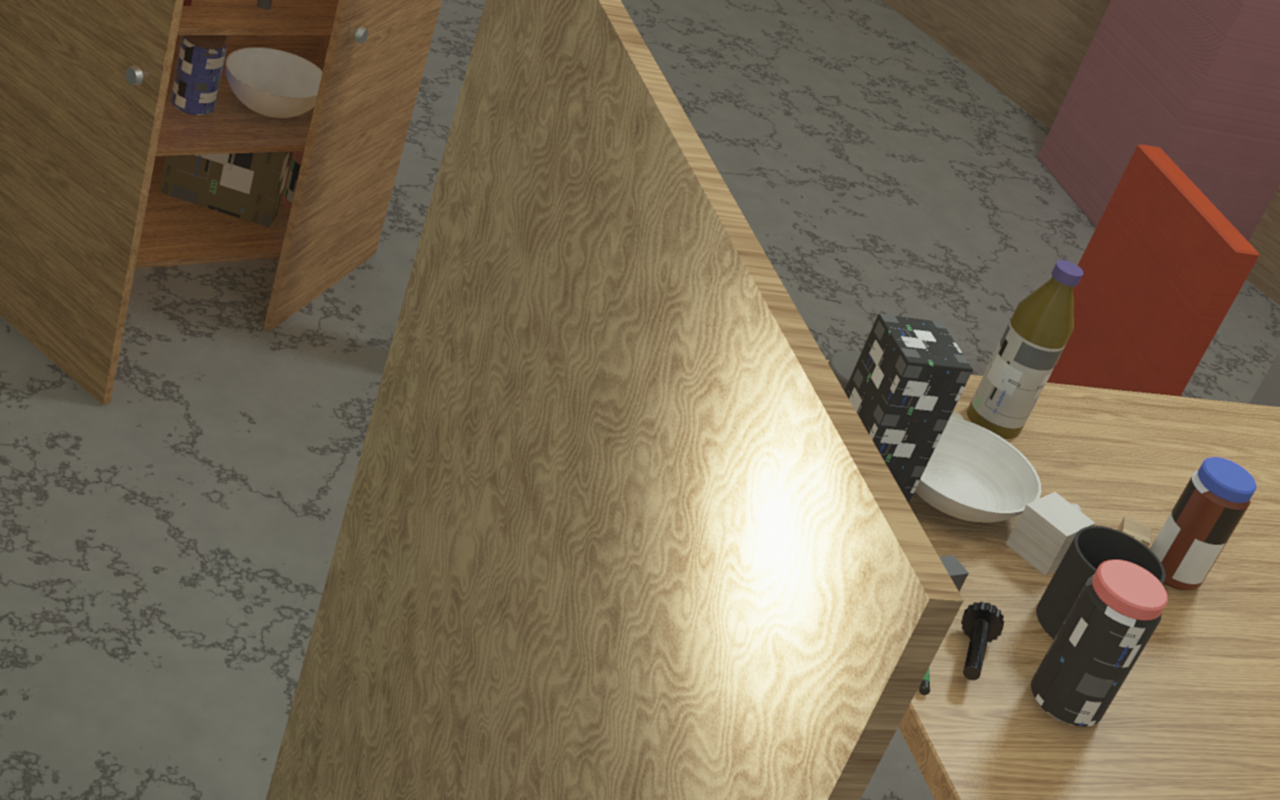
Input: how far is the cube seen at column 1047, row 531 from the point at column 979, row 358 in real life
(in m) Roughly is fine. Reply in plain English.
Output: Between the point at column 979, row 358 and the cube seen at column 1047, row 531, the distance is 2.1 meters.
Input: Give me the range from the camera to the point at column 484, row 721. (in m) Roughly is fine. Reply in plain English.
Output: Seen from the camera, the point at column 484, row 721 lies at a depth of 1.6 meters.
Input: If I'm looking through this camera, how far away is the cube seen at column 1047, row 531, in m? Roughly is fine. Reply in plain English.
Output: The camera is separated from the cube seen at column 1047, row 531 by 1.8 meters.
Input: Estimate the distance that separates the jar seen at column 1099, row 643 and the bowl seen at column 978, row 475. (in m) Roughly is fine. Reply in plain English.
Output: The vector from the jar seen at column 1099, row 643 to the bowl seen at column 978, row 475 has a length of 0.4 meters.
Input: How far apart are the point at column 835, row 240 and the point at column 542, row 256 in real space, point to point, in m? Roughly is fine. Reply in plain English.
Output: A straight line from the point at column 835, row 240 to the point at column 542, row 256 would be 2.7 meters long.
